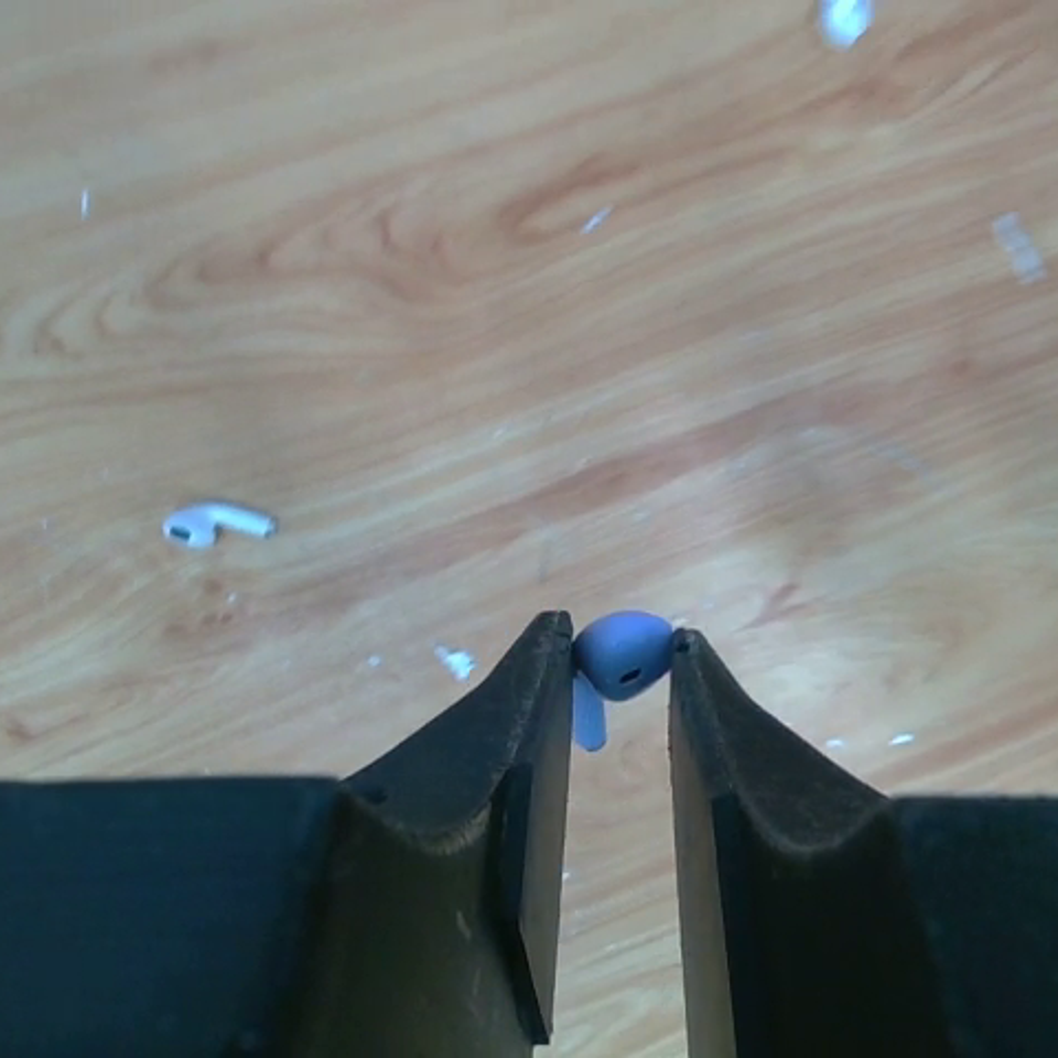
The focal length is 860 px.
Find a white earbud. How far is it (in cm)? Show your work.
Pixel: (214, 523)
Opposite edges: (164, 532), (268, 514)
Span in pixels = √((268 - 164)² + (532 - 514)²) = 106 px
Actual span ≈ 3.3 cm
Distance = focal length · actual span / span in pixels = 860 · 3.3 / 106 = 26.8 cm
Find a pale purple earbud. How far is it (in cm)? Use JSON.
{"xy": [622, 651], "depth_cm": 13.7}
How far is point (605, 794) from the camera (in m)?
0.31
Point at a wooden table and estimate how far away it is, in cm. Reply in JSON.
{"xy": [569, 265], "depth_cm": 29.5}
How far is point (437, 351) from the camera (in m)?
0.29
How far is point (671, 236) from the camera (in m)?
0.30
